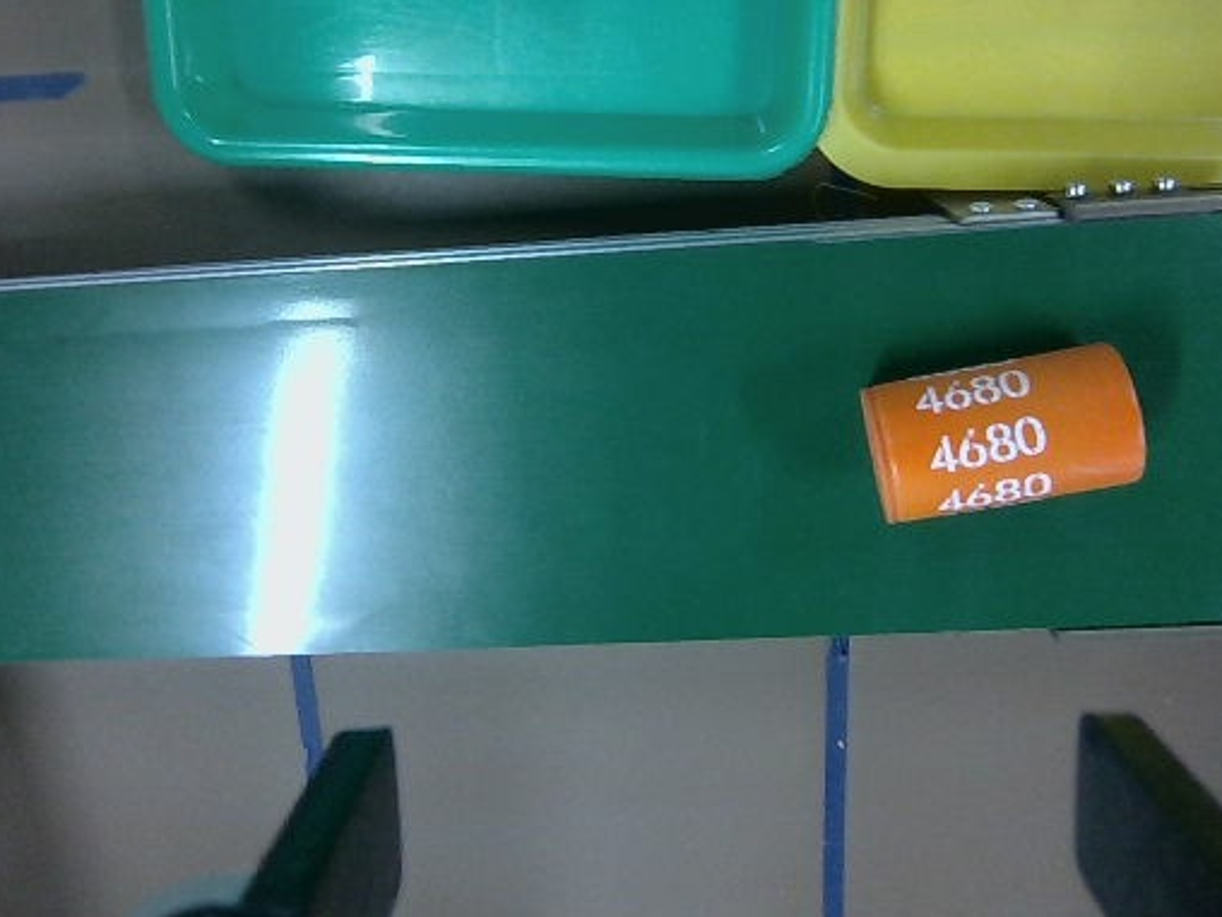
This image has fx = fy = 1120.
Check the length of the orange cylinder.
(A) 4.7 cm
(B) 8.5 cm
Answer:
(B) 8.5 cm
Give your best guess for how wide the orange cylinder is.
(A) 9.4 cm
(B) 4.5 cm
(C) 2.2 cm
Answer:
(B) 4.5 cm
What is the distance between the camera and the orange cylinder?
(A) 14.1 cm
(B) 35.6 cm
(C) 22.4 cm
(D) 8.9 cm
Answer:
(B) 35.6 cm
